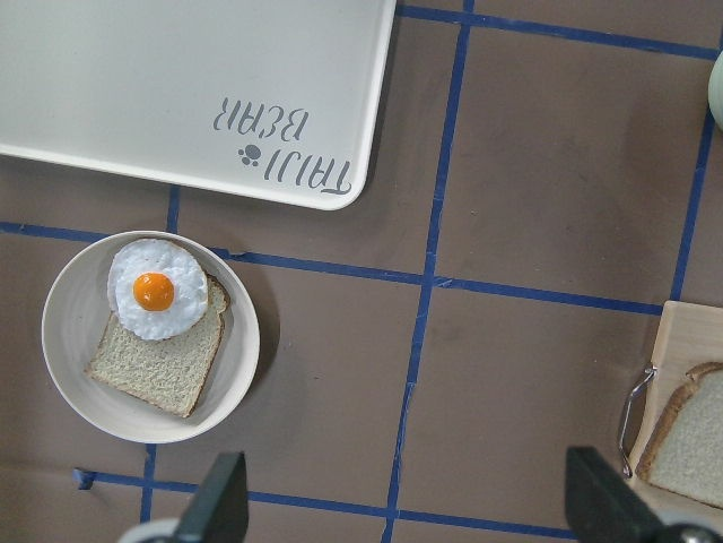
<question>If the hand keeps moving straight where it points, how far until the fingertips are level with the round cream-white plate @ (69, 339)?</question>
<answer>About 32.5 cm</answer>
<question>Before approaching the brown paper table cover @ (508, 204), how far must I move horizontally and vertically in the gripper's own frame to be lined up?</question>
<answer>12.1 cm right, 8.3 cm up</answer>
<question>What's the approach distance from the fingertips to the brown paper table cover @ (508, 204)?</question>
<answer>About 33.6 cm</answer>
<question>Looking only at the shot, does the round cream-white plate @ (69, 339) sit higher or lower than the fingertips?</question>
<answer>Higher</answer>
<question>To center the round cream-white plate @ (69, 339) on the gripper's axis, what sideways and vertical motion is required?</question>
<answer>28.8 cm left, 4.2 cm down</answer>
